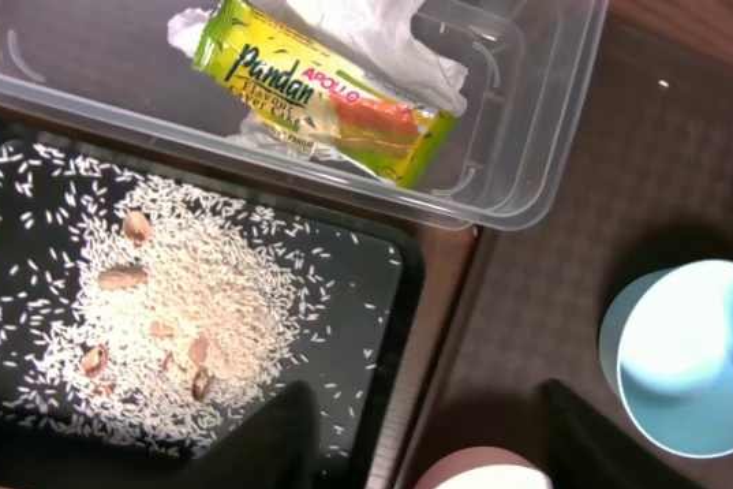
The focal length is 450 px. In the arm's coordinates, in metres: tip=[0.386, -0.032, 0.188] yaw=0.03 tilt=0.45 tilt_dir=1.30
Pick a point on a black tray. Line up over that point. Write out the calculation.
Black tray: at (385, 287)
Where the gripper would land: (377, 290)
Error right in the image ≈ 0.005 m
Error up in the image ≈ 0.002 m
Image right, in the arm's axes = (cos(yaw), sin(yaw)) = (cos(0.03), sin(0.03)) = (1.000, 0.030)
Image up, in the arm's axes = (-sin(yaw), cos(yaw)) = (-0.030, 1.000)
Move = error right × image right + error up × image up = 0.005 × (1.000, 0.030) + 0.002 × (-0.030, 1.000) = (0.005, 0.002) m
New position = tip + move = (0.386, -0.032) + (0.005, 0.002) = (0.391, -0.030) m
Length of the move = √(0.005² + 0.002²) = 0.005 m
Already lined up (within 0.02 m)? 0.005 < 0.02, so yes
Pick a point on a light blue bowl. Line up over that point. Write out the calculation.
Light blue bowl: at (700, 313)
Where the gripper would land: (377, 290)
Error right in the image ≈ 0.226 m
Error up in the image ≈ -0.017 m
Image right, in the arm's axes = (cos(yaw), sin(yaw)) = (cos(0.03), sin(0.03)) = (1.000, 0.030)
Image up, in the arm's axes = (-sin(yaw), cos(yaw)) = (-0.030, 1.000)
Move = error right × image right + error up × image up = 0.226 × (1.000, 0.030) + (-0.017) × (-0.030, 1.000) = (0.227, -0.010) m
New position = tip + move = (0.386, -0.032) + (0.227, -0.010) = (0.613, -0.042) m
Length of the move = √(0.227² + (-0.010)²) = 0.227 m
Already lined up (within 0.02 m)? 0.227 ≥ 0.02, so no
